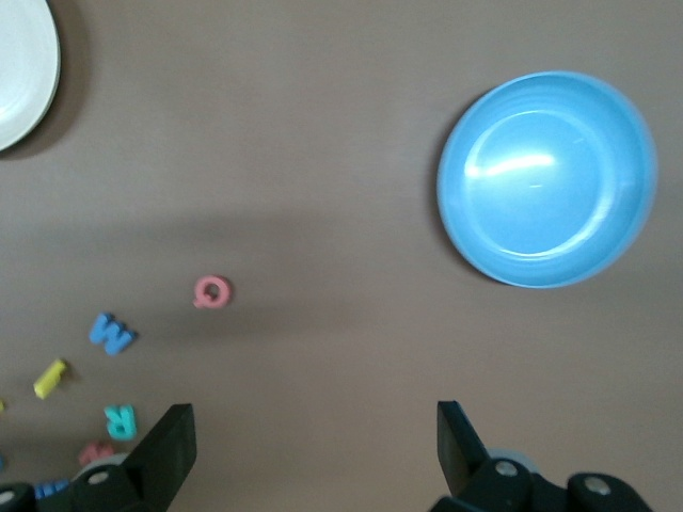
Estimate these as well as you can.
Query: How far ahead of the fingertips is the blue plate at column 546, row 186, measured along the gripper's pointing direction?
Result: ~24.5 centimetres.
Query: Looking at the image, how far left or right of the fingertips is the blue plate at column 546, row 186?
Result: Right by 21.0 centimetres.
